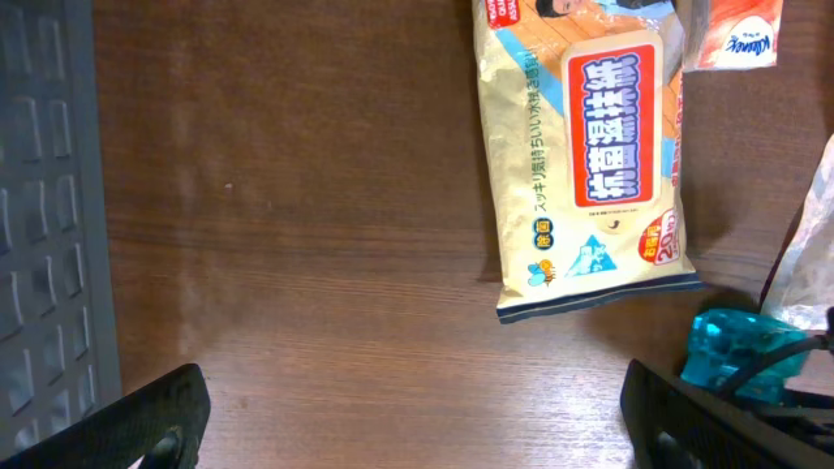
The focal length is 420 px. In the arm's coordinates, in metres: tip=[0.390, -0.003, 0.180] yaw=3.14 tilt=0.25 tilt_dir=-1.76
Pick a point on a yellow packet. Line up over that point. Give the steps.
Yellow packet: pixel (577, 57)
Where the gripper would land: (402, 226)
Error right in the image ≈ 0.096 m
Error up in the image ≈ 0.101 m
Image right, in the arm's axes = (cos(yaw), sin(yaw)) = (cos(3.14), sin(3.14)) = (-1.000, 0.002)
Image up, in the arm's axes = (-sin(yaw), cos(yaw)) = (-0.002, -1.000)
Move = error right * image right + error up * image up = 0.096 * (-1.000, 0.002) + 0.101 * (-0.002, -1.000) = (-0.096, -0.101) m
Target = tip + move = (0.390, -0.003) + (-0.096, -0.101) = (0.294, -0.104) m
Length of the move = sqrt((-0.096)^2 + (-0.101)^2) = 0.139 m
Lined up before moving (within 0.02 m)? 0.139 >= 0.02, so no
